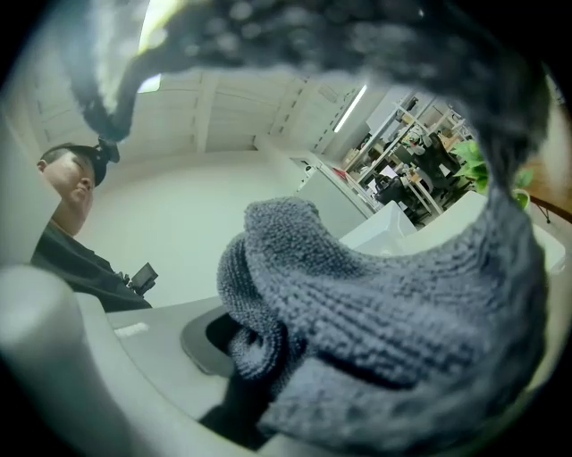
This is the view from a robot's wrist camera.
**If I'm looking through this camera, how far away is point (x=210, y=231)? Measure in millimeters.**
919 mm

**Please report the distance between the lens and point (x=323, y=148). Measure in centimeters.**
314.1 cm

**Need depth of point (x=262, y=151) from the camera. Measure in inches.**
72.5 in

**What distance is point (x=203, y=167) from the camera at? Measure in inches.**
48.4 in

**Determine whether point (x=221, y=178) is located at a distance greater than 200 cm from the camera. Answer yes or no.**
No

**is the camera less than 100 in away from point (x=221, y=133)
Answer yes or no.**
Yes

